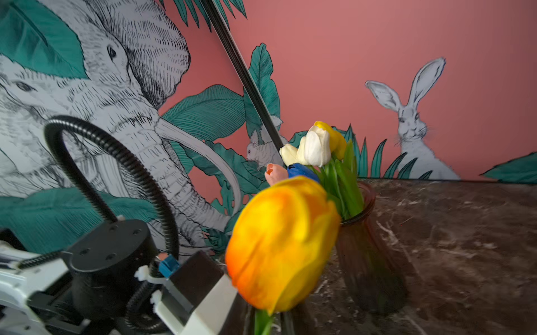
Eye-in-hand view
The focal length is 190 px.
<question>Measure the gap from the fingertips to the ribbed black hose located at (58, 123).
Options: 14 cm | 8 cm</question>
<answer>14 cm</answer>
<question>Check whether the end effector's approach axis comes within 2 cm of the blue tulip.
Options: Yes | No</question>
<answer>No</answer>
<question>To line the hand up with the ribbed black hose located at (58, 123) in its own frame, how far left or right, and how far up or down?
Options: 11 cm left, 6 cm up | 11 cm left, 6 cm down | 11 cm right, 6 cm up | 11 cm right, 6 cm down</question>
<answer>11 cm left, 6 cm up</answer>
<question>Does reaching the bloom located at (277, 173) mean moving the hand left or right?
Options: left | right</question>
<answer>right</answer>
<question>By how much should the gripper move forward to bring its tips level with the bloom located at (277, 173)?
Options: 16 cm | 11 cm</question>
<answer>16 cm</answer>
